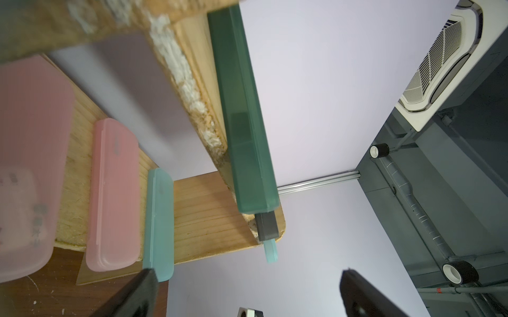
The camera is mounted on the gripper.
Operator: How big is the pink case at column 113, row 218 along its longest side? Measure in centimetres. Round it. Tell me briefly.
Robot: The longest side of the pink case at column 113, row 218 is approximately 21 cm.
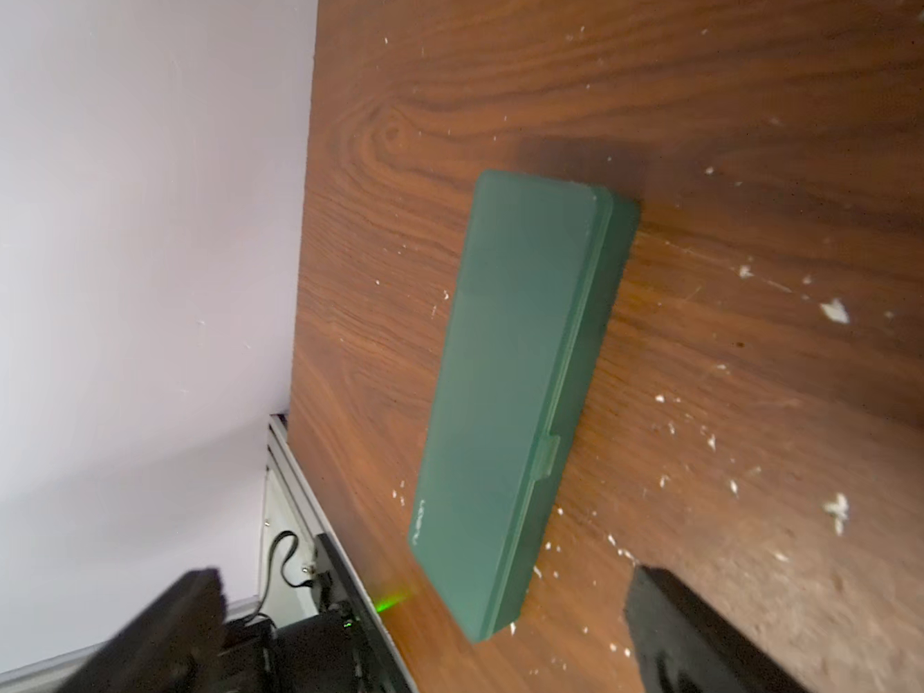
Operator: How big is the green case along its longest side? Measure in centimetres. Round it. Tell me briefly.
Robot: The longest side of the green case is approximately 19 cm.
